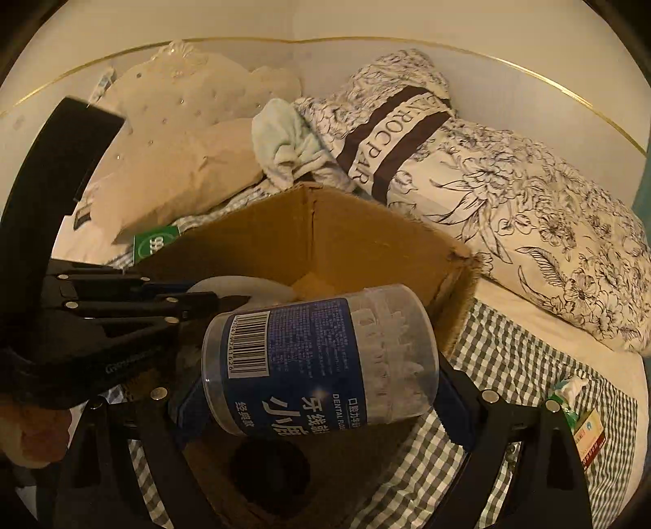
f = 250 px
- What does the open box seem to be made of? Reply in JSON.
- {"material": "cardboard"}
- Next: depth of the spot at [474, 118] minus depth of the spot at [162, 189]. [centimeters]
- around 40.5 centimeters
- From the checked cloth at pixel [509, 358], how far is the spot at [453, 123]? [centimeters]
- around 47.7 centimeters
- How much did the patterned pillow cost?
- The photo can't show what the pillow cost.
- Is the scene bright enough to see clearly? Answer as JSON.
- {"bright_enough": true}
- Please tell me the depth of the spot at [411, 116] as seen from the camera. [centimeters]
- around 40.6 centimeters
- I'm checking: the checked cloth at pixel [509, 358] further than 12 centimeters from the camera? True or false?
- true
